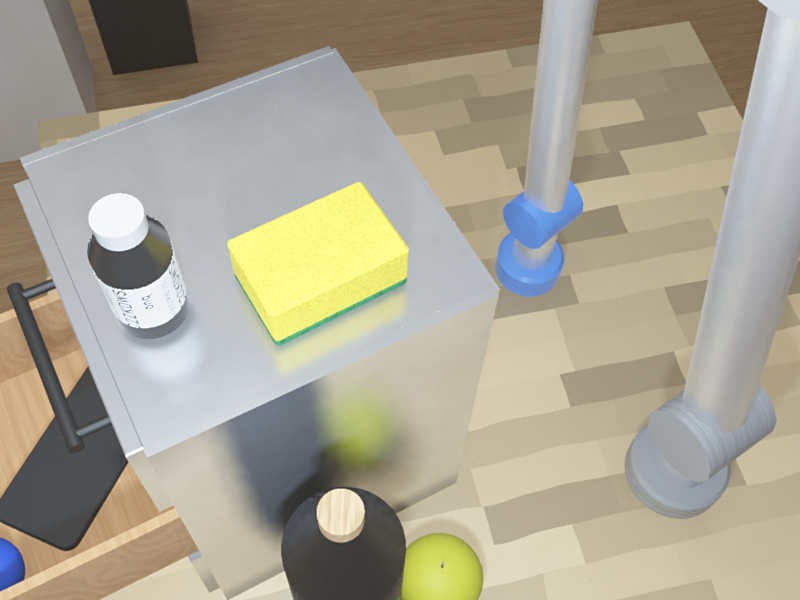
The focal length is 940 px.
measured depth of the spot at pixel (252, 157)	675 mm
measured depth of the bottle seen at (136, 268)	536 mm
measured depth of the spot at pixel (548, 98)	812 mm
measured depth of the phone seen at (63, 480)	782 mm
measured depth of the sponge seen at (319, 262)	582 mm
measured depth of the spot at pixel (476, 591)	826 mm
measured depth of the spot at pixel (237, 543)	757 mm
